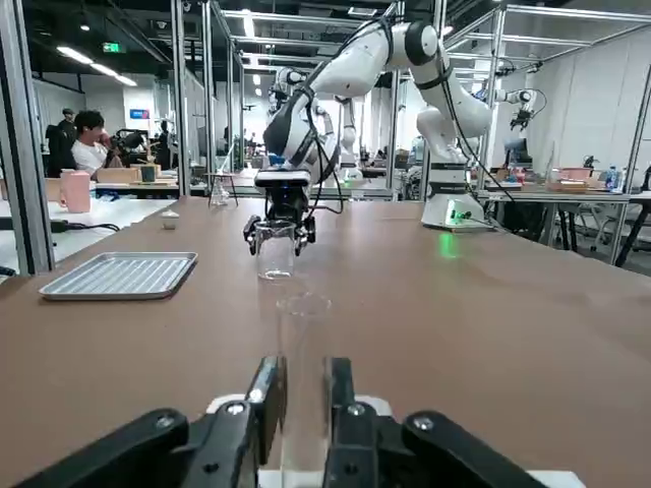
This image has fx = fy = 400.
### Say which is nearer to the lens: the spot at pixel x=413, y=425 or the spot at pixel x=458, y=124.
the spot at pixel x=413, y=425

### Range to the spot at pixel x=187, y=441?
Somewhere near 9.9 cm.

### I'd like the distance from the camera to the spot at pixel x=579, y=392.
Looks like 39.6 cm.

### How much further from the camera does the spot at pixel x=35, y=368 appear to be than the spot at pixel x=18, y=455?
It's 11.4 cm farther away.

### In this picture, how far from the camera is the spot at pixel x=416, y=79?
105.3 cm, roughly.

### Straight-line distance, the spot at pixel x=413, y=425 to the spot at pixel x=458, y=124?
That's roughly 119.3 cm.

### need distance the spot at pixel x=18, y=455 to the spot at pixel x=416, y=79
About 108.1 cm apart.

